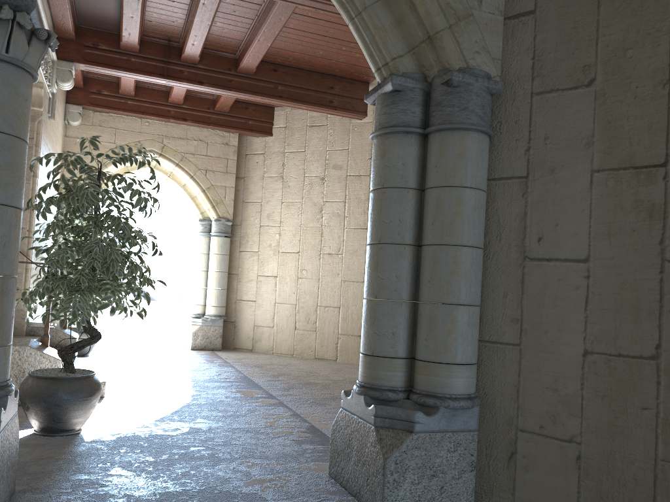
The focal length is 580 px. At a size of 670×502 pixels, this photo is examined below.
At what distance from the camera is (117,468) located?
257 centimetres

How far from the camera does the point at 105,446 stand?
9.57 feet

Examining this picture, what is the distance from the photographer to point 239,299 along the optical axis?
794 cm

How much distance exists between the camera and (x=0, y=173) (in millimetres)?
1873

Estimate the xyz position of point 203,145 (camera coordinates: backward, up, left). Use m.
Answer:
(-7.67, 1.76, 1.75)

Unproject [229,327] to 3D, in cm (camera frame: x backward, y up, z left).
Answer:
(-799, -68, 146)

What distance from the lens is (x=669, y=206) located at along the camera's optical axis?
201 cm

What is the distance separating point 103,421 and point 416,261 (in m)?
2.20

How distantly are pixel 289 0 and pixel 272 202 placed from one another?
3.81m

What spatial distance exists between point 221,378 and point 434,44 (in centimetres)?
386

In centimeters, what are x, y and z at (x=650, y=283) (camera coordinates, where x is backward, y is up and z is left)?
(-203, -2, -110)

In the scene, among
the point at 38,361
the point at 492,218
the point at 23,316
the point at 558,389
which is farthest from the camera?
the point at 23,316

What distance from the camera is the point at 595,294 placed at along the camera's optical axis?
215 centimetres

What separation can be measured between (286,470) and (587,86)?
6.81ft

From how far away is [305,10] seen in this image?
16.8 ft

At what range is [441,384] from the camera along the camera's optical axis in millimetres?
2258

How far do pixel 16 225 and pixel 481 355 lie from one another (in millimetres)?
1818

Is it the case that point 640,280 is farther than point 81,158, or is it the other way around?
point 81,158

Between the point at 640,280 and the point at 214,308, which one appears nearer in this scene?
the point at 640,280

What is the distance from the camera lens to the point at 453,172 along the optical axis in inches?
89.9

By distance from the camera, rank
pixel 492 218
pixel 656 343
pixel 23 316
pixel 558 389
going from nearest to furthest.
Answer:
1. pixel 656 343
2. pixel 558 389
3. pixel 492 218
4. pixel 23 316

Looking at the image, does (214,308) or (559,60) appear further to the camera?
(214,308)

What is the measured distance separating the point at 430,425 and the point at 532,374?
45 centimetres
